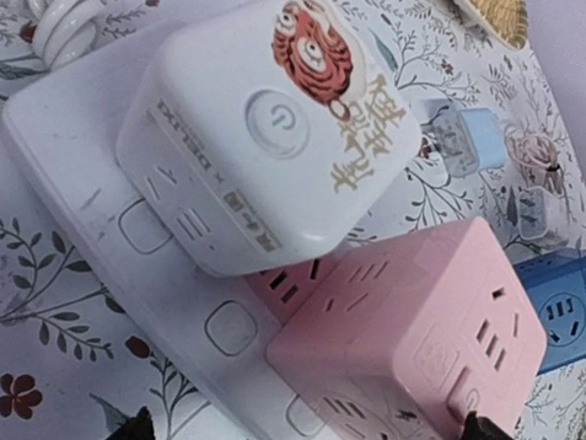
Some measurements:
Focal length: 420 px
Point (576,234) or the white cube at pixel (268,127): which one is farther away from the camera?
point (576,234)
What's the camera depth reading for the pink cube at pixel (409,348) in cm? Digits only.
8.9
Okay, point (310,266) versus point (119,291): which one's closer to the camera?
point (119,291)
